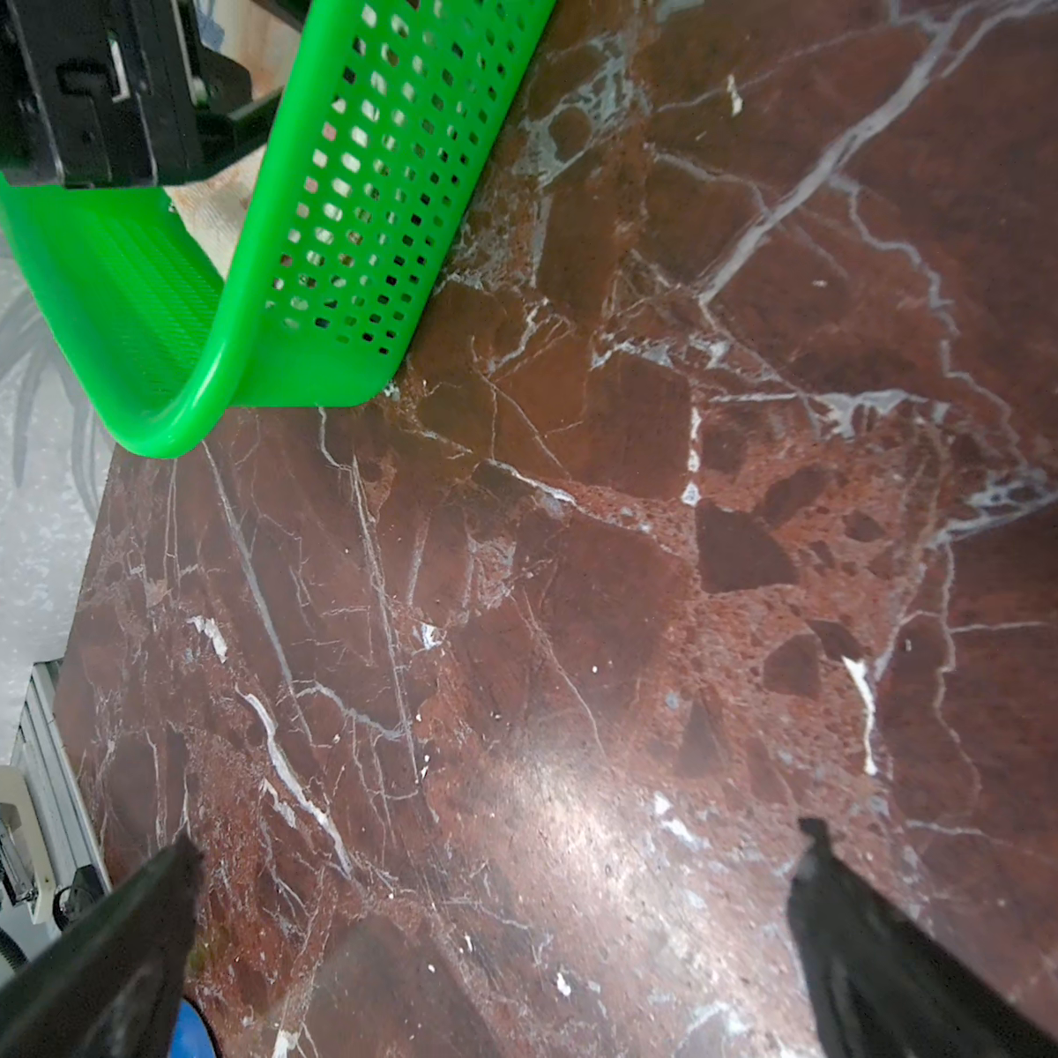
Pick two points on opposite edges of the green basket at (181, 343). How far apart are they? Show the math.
Actual size ≈ 20.6 cm
Edge pixels: (64, 353), (507, 108)
Apparent size = √((507 − 64)² + (353 − 108)²) = 506 px
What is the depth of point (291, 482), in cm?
32.0
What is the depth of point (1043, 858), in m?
0.129
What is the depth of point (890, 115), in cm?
15.3
